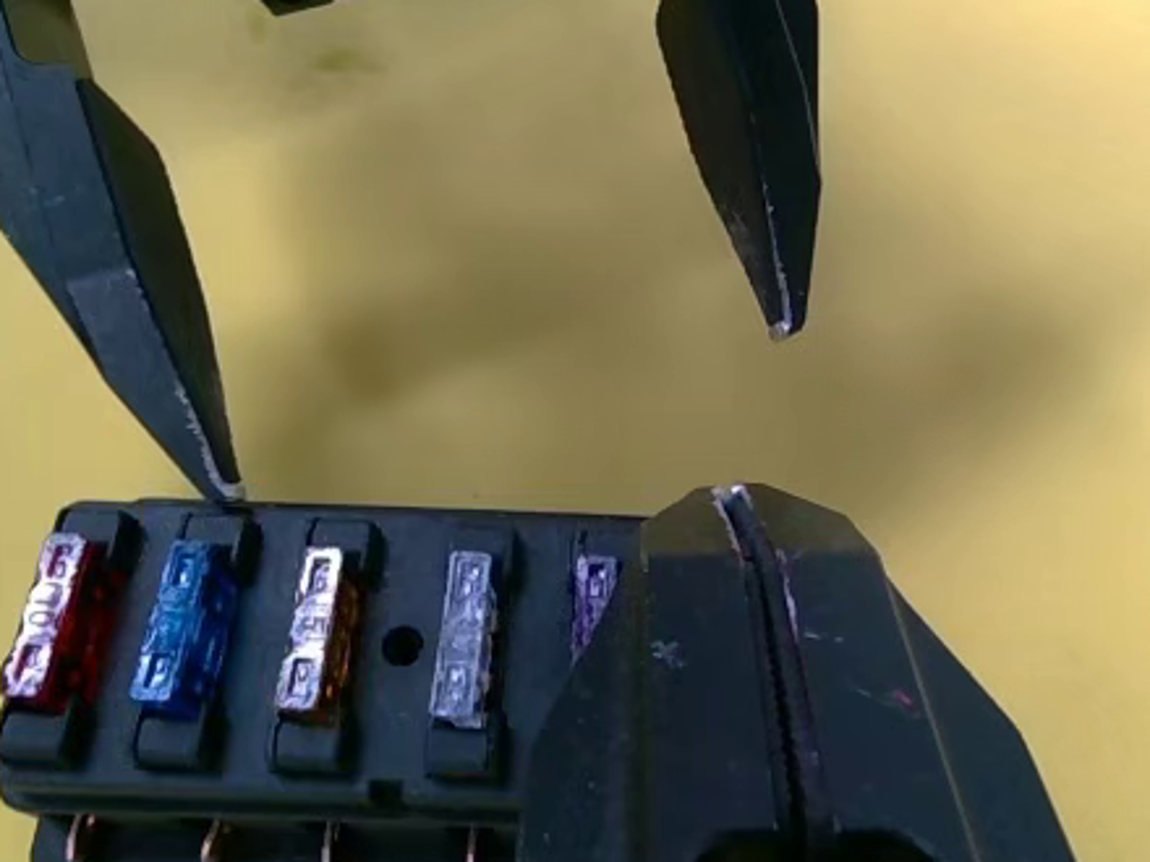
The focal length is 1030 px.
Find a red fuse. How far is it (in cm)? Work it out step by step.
Pixel: (50, 670)
Edges: (38, 709), (95, 541)
Size in the image = sqrt((95 - 38)^2 + (709 - 541)^2) = 177 px
Actual size ≈ 2.0 cm
Depth = focal length * actual size / size in the image = 1030 * 2.0 / 177 = 11.6 cm
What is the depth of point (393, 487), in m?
0.155
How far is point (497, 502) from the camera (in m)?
0.154
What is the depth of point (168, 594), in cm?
11.7
